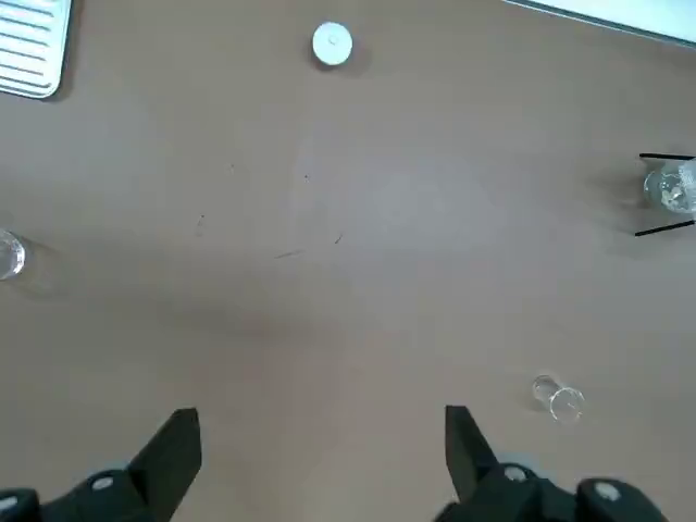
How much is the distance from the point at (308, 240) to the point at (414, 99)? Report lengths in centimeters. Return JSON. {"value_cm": 25.0}
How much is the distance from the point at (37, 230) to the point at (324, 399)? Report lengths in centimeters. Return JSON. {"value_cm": 47.0}
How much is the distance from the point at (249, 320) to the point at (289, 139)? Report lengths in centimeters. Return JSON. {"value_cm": 26.2}
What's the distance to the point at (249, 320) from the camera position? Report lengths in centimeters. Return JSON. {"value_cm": 60.5}
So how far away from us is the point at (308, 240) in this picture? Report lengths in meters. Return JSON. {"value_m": 0.600}
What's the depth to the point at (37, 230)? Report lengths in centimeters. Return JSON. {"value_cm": 58.1}
